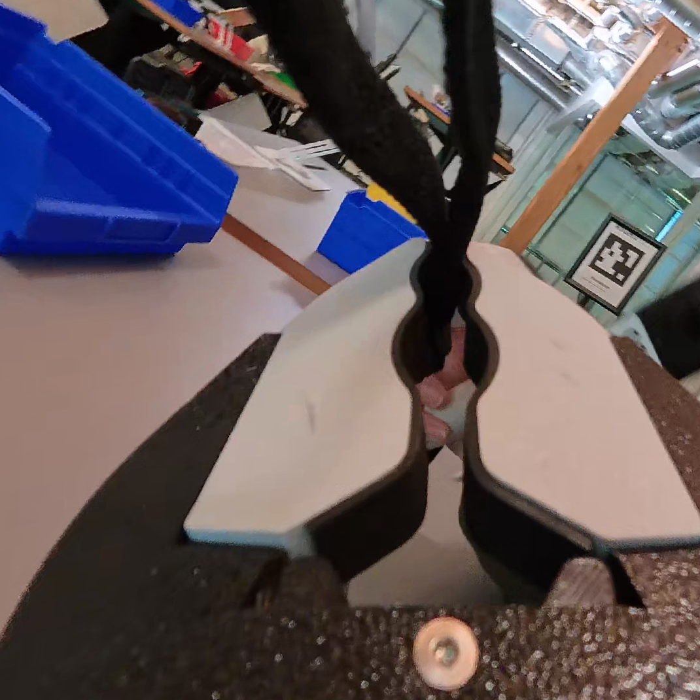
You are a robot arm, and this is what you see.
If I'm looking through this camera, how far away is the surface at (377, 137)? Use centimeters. 8.4 cm
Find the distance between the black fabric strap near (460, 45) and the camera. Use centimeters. 7.7 cm
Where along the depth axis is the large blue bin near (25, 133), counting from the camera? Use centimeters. 36.6 cm
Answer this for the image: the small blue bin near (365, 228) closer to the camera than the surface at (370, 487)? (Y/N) N
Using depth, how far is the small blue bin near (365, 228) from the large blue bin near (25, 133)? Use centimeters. 49.0 cm
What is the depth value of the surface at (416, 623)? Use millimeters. 54 mm
